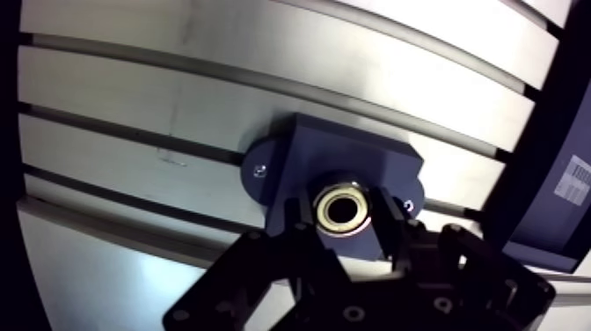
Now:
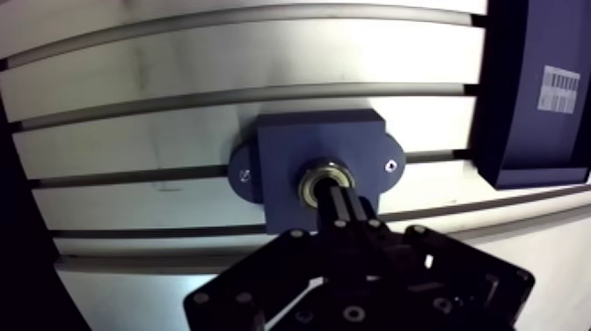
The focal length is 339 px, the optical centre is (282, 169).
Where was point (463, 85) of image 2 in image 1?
[496, 149]
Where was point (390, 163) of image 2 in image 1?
[408, 203]
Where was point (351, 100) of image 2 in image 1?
[391, 129]
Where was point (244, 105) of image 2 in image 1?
[284, 97]
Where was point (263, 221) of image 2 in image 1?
[261, 225]
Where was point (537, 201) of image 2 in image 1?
hidden
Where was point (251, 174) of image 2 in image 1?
[268, 172]
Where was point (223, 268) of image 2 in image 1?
[202, 262]
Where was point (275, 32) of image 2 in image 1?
[344, 33]
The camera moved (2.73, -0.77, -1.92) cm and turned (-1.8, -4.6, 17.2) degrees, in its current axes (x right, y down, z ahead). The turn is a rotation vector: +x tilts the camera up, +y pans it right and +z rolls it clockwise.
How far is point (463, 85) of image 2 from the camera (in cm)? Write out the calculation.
Match in image 1: (496, 149)
Lens distortion: too large to triangulate
Depth by eye ≈ 21.4 cm
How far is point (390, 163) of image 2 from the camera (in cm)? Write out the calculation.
Match in image 1: (408, 203)
Lens distortion: too large to triangulate
Depth by eye ≈ 21.8 cm
